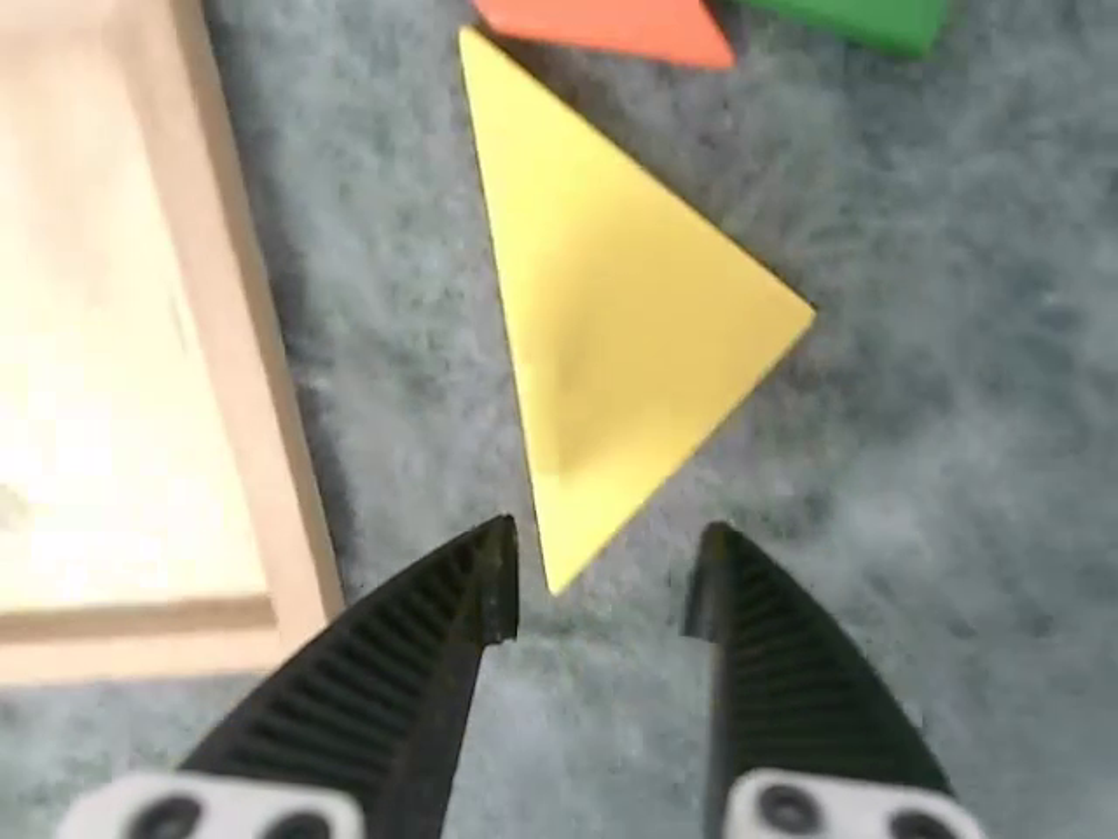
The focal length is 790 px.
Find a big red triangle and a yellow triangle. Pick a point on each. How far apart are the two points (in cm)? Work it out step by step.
Big red triangle: at (673, 30), depth ≈ 11.2 cm
Yellow triangle: at (641, 322), depth ≈ 13.1 cm
Offset across the image ≈ 3.9 cm
Depth offset = 13.1 − 11.2 = 1.9 cm
Straight-line distance = √(offset across the image² + depth offset²) = √(3.9² + 1.9²) = 4.3 cm
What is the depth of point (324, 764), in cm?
8.0
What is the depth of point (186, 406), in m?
0.143
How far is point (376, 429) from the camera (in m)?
0.144
